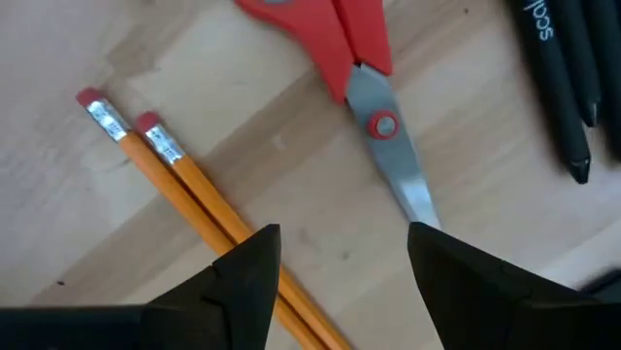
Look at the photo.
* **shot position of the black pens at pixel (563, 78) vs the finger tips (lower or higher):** higher
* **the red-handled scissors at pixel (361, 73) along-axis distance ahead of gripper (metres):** 0.019
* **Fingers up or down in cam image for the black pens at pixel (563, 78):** up
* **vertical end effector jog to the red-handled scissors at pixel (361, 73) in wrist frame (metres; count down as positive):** -0.052
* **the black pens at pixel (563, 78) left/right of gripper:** right
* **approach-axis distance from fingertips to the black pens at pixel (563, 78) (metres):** 0.022
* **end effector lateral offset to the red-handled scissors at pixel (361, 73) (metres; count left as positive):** -0.007
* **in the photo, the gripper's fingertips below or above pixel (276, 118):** below
